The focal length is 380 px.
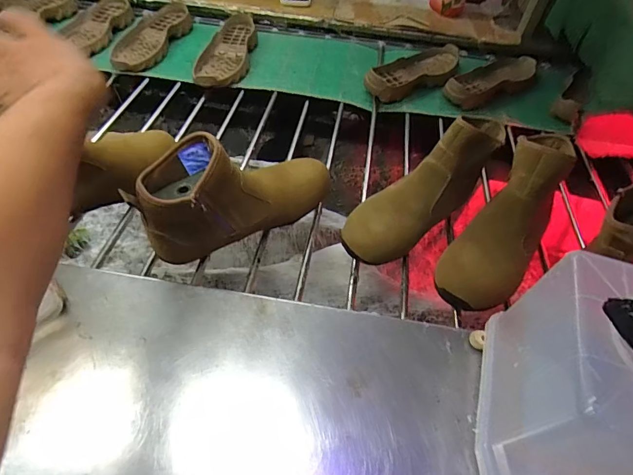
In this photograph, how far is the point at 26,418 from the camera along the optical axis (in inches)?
14.42

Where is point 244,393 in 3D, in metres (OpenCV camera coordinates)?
(-0.075, 0.163, 0.399)

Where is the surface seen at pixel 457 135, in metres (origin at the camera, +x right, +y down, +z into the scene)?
(0.181, -0.131, 0.492)

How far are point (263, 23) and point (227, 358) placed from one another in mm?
907

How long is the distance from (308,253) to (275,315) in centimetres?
12.6

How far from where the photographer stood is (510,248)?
49.5 centimetres

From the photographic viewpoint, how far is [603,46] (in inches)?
26.63

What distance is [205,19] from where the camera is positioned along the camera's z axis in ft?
3.325

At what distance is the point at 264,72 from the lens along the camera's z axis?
33.91 inches

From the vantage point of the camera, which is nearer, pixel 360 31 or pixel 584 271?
pixel 584 271

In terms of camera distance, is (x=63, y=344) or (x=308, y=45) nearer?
(x=63, y=344)

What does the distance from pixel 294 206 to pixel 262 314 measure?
175 millimetres

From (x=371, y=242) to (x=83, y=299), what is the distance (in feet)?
1.168

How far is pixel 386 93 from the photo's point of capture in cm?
80.0

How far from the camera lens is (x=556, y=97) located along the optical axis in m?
0.839

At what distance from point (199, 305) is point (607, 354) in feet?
1.291

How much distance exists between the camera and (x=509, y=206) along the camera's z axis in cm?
49.3

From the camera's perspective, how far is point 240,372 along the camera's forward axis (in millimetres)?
413

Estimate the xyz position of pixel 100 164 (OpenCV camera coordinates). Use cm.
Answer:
(-31.0, -10.4, 55.0)

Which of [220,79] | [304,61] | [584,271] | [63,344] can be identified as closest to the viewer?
[584,271]

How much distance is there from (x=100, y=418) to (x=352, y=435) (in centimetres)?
24.8

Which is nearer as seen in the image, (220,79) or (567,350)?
(567,350)

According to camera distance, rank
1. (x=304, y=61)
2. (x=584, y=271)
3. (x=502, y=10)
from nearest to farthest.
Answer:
(x=584, y=271) → (x=304, y=61) → (x=502, y=10)
